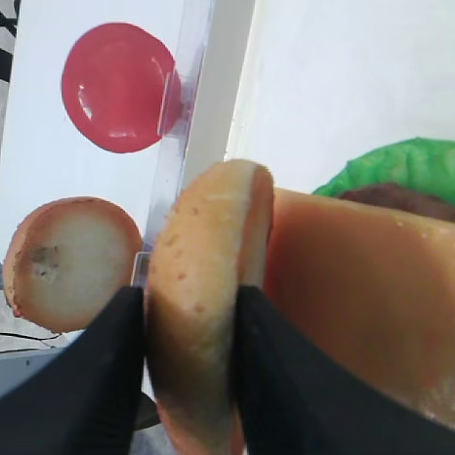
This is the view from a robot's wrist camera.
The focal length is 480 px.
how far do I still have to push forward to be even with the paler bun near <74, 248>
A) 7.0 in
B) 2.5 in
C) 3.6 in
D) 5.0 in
A)
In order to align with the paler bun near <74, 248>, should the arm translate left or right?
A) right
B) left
B)
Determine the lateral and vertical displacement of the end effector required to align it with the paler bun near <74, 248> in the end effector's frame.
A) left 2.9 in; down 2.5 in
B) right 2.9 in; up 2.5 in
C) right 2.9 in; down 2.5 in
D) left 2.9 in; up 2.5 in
A)
